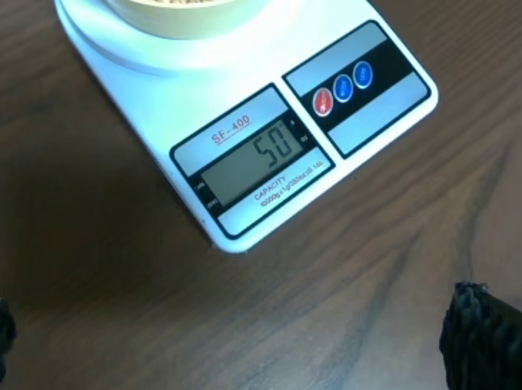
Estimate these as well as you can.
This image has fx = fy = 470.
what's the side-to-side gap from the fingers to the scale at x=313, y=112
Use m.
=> right by 0.045 m
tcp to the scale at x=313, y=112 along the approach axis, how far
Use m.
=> 0.161 m
